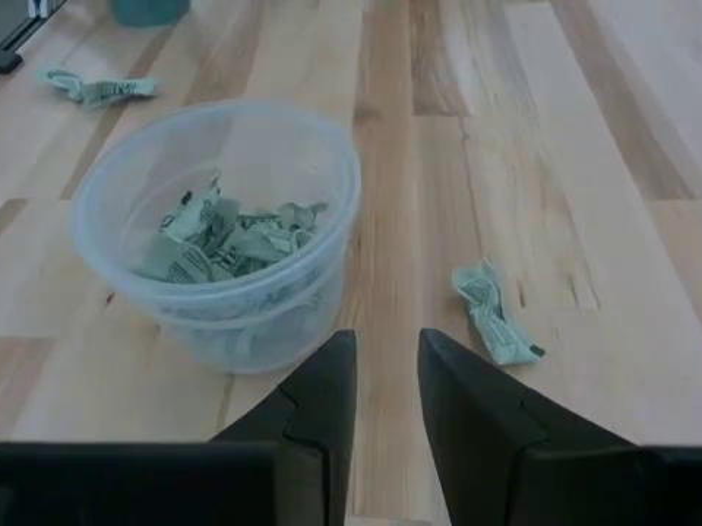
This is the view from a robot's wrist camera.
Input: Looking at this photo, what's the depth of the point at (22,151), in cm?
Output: 33.7 centimeters.
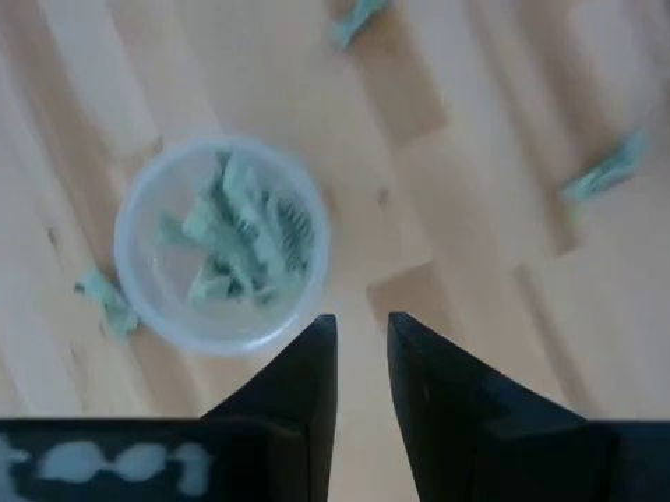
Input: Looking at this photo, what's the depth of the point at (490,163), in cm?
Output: 28.3 centimeters.
